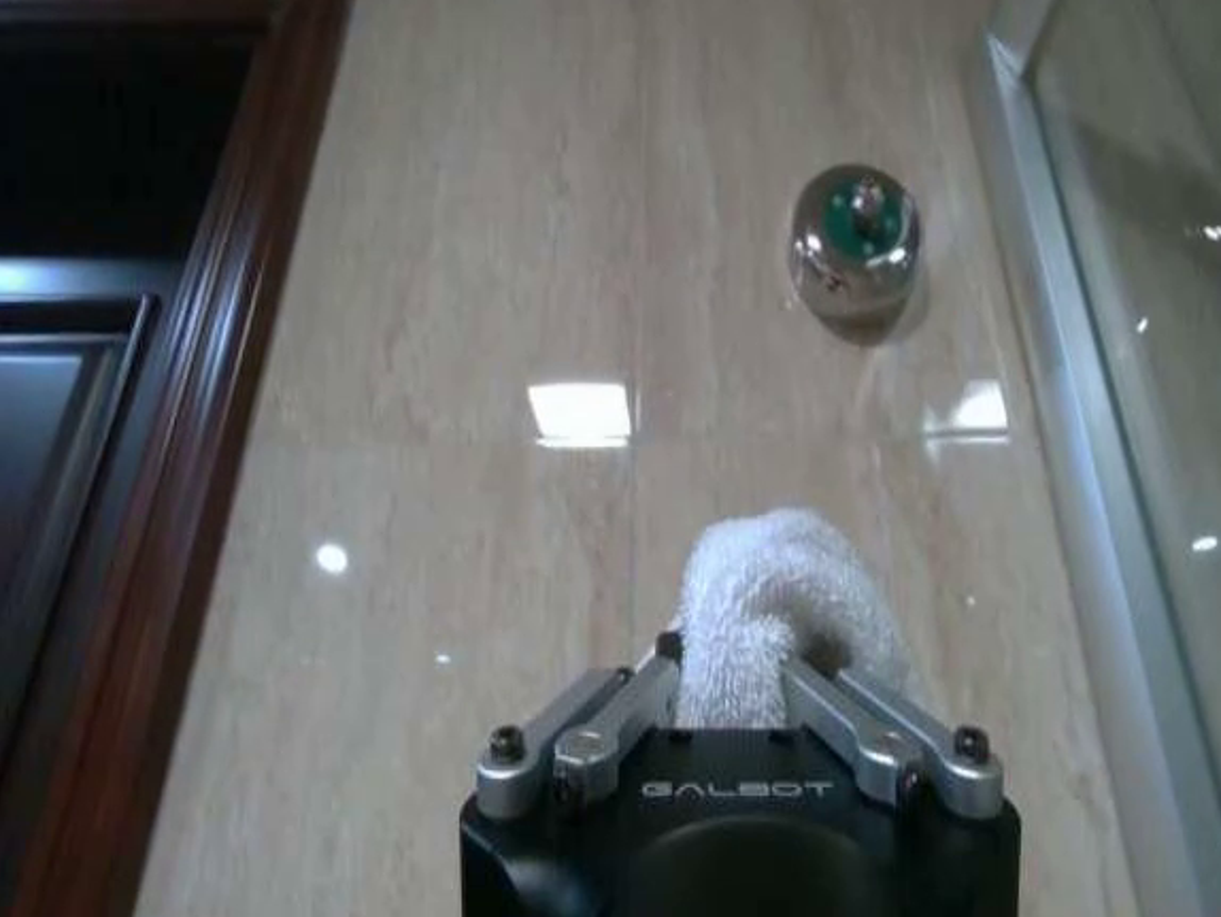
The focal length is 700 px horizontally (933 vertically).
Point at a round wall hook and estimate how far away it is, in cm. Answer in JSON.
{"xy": [856, 241], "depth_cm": 46.5}
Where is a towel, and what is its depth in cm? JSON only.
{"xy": [773, 592], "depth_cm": 17.9}
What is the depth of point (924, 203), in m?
0.51
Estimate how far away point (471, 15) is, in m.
0.59
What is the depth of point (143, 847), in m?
0.36
